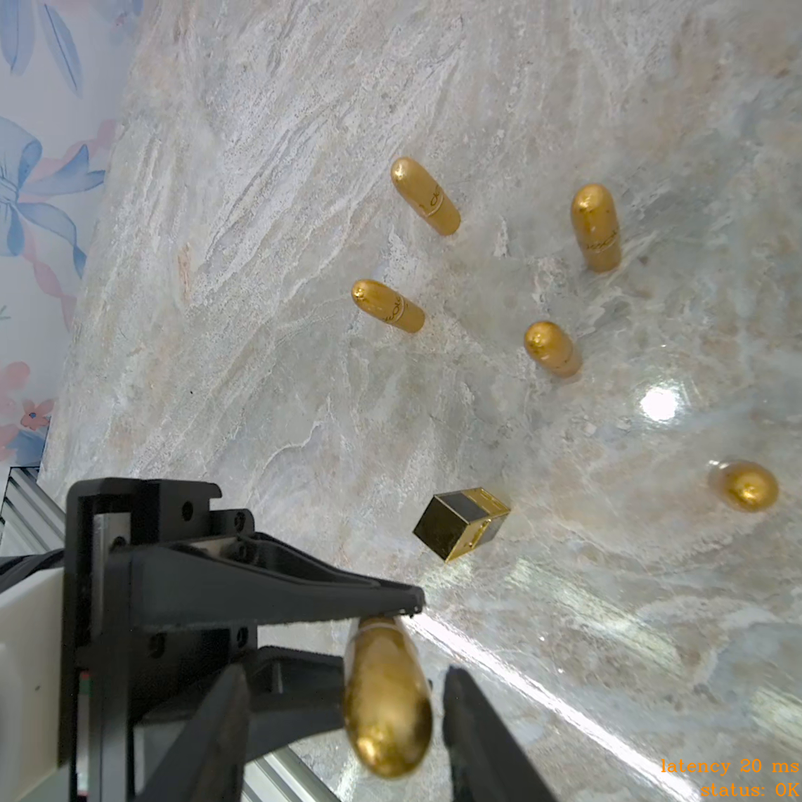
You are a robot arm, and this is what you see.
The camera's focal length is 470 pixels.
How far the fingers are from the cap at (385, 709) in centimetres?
0.7 centimeters

